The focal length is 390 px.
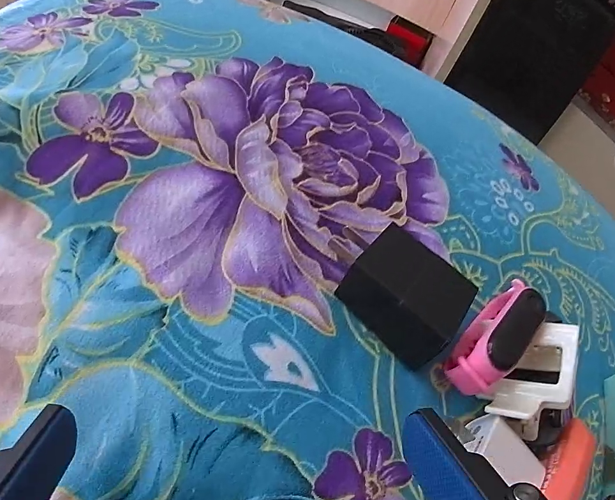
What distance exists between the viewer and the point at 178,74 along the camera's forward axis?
225 millimetres

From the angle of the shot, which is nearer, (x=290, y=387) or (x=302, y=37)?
(x=290, y=387)

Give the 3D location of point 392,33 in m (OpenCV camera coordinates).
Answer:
(0.324, -0.757, 1.210)

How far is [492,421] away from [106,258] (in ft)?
0.57

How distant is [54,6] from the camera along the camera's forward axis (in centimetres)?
24.7

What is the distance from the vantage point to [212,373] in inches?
5.18

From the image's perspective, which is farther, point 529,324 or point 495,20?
point 495,20

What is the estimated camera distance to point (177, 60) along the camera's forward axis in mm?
234

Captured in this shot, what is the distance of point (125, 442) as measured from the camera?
0.354 ft

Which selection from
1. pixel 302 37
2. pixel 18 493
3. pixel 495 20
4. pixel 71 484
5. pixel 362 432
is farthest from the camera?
pixel 495 20

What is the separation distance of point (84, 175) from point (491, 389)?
209 millimetres

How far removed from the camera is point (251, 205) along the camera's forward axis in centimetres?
18.2

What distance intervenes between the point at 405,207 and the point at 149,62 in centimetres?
18.7

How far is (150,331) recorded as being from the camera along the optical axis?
0.13 meters

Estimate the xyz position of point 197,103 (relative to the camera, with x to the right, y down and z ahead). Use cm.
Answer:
(-6.1, -8.6, 21.1)

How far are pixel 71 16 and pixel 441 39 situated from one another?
1094mm

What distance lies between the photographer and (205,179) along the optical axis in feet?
0.60

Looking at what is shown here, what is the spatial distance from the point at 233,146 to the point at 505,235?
18.0 centimetres

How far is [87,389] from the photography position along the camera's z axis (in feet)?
0.37

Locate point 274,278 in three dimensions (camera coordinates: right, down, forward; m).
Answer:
(-0.014, 0.012, 0.165)

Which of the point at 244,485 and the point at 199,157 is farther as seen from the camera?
the point at 199,157

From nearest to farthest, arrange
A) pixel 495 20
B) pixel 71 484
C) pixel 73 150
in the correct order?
pixel 71 484 < pixel 73 150 < pixel 495 20

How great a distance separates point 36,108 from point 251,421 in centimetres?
18.8
